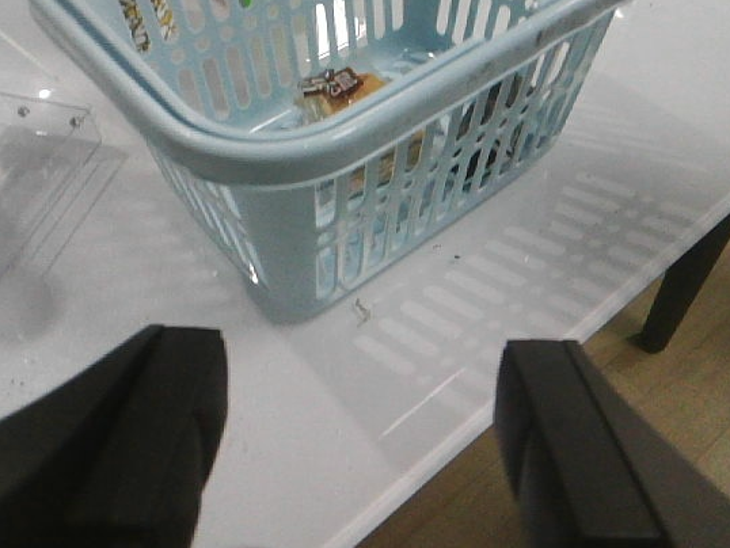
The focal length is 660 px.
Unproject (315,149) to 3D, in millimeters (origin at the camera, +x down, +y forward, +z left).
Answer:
(-48, 253, 19)

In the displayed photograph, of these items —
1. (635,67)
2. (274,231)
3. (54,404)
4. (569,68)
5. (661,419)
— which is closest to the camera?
(54,404)

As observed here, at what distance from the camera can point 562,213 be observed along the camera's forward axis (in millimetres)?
460

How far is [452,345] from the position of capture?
406mm

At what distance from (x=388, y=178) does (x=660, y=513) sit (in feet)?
0.985

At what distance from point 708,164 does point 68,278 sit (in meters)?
0.453

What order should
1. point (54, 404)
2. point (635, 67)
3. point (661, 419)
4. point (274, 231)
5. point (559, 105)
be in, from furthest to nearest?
point (661, 419), point (635, 67), point (559, 105), point (274, 231), point (54, 404)

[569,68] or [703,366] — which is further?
[703,366]

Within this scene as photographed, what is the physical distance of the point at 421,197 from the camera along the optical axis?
39.7 cm

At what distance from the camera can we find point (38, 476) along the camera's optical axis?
0.073 m

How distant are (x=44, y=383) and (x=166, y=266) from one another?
99 mm

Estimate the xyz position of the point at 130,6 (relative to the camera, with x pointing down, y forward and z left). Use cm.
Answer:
(-15.9, 38.8, 13.9)

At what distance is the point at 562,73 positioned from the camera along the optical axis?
16.20 inches

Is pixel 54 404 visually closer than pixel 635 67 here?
Yes

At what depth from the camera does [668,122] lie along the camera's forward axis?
50.6 centimetres

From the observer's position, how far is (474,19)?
50.1cm

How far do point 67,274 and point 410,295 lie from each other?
0.225m

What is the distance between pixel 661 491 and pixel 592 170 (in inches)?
17.21

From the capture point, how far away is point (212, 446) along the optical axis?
4.27 inches

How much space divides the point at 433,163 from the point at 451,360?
0.118 metres

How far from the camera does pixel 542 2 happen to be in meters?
0.304

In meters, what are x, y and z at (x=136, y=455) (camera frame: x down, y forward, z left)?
(0.022, 0.085, 0.028)
